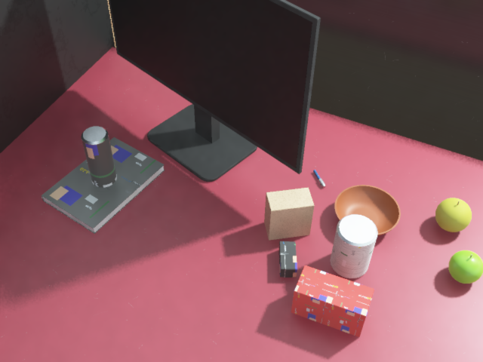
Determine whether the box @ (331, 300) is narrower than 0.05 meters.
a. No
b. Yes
a. No
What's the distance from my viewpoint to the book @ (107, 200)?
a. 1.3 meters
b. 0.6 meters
a. 1.3 meters
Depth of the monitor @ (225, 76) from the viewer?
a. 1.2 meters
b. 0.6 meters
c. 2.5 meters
a. 1.2 meters
